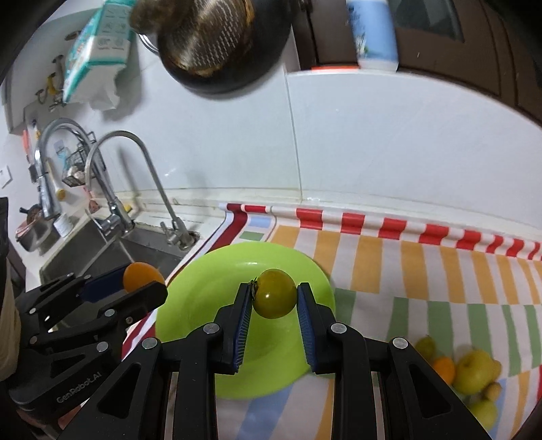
### Find the distance between the orange and the camera.
roughly 13.1 cm

### The yellow-green tomato — how wide is it in reality?
roughly 2.3 cm

### How far back from the lens is the striped cloth?
roughly 23.7 cm

### which is deeper the plate or the yellow-green tomato
the plate

